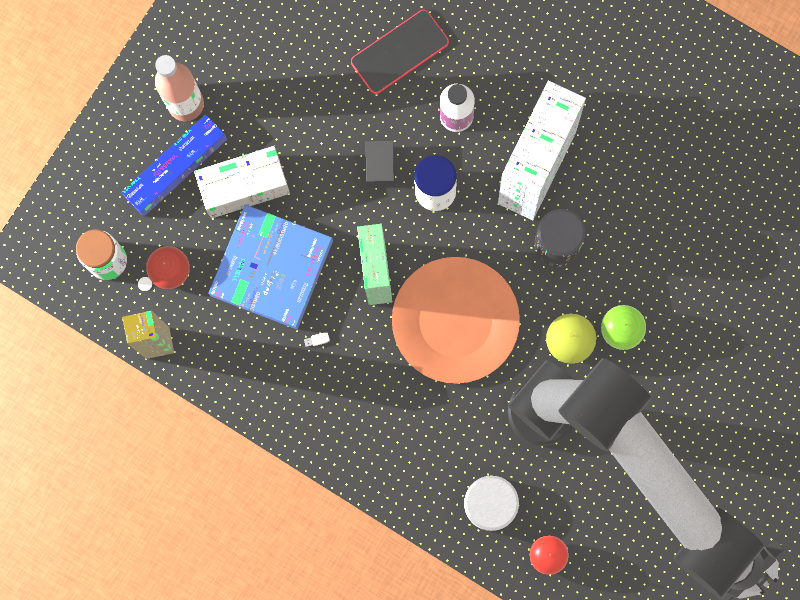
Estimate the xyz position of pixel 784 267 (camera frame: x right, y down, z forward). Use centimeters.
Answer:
(61.7, -5.2, 303.5)

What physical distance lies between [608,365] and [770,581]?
2.385ft

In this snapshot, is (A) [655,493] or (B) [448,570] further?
(B) [448,570]

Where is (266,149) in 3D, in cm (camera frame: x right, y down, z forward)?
(-21.3, -24.0, 301.1)

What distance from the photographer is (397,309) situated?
9.922ft

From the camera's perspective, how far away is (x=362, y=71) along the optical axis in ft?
10.14

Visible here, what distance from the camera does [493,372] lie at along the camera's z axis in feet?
9.91

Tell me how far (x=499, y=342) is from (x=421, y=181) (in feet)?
0.95

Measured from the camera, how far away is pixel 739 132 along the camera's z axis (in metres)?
3.07

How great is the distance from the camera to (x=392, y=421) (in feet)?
9.88

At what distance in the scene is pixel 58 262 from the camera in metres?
3.06

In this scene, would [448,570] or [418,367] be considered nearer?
[418,367]

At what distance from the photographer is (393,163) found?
119.22 inches

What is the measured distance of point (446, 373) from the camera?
3008mm

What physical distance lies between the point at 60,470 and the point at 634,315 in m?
1.39

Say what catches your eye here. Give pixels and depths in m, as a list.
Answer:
- bottle (456,107): 2.967 m
- box (242,182): 3.003 m

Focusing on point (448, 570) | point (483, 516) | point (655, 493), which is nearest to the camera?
point (655, 493)

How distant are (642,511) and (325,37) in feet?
3.04
